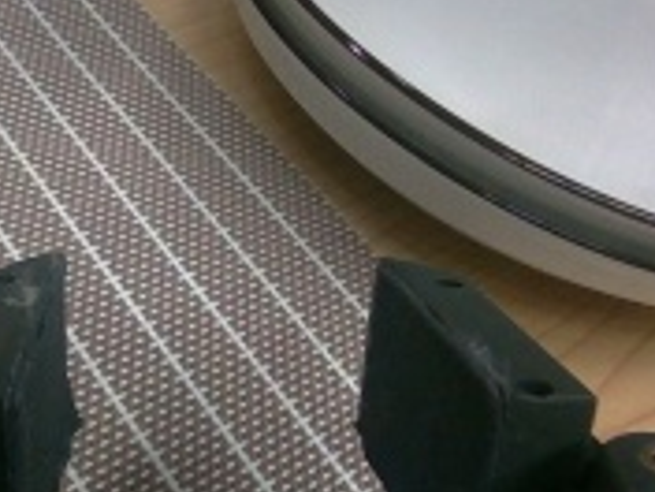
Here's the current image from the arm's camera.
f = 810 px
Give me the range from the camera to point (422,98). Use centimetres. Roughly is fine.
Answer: Roughly 13 cm.
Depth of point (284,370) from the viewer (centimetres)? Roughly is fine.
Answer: That's 14 cm.
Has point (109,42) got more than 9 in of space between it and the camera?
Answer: no
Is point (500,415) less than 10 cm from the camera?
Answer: yes
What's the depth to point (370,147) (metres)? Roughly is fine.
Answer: Point (370,147) sits about 0.15 m away.
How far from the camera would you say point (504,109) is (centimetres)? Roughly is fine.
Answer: Depth: 19 cm.
